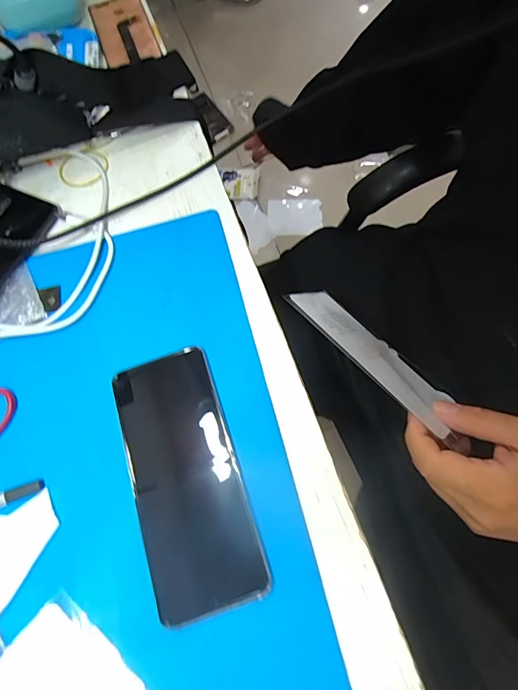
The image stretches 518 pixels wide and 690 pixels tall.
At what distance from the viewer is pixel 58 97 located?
1.033 ft

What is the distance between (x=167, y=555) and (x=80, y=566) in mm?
57

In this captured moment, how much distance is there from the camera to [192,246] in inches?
13.72

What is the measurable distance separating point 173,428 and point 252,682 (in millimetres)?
153

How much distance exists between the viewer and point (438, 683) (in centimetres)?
46.6

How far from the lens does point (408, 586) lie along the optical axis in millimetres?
502

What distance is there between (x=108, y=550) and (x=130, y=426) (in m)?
0.08

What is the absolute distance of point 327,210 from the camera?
1.27 m

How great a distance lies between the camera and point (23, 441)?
30.7 centimetres

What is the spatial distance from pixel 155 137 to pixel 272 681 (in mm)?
423

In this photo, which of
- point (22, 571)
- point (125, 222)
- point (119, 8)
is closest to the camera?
point (22, 571)

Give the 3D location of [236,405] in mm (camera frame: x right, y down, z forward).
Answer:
(-18, 45, 338)

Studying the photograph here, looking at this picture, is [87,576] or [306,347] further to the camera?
[306,347]

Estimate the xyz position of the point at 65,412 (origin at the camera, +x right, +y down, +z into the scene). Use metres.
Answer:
(-0.142, 0.047, 0.313)

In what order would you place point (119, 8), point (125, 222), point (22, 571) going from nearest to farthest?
point (22, 571) → point (125, 222) → point (119, 8)

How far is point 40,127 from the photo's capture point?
1.044 feet

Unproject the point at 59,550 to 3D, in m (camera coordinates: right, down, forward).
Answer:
(-0.130, 0.131, 0.288)

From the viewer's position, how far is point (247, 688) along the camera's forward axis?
0.876 feet

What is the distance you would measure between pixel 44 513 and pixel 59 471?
2.7 cm

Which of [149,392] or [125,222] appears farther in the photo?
[125,222]

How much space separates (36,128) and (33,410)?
222mm

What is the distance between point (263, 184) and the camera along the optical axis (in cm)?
124.2

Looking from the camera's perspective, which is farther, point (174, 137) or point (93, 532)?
point (174, 137)
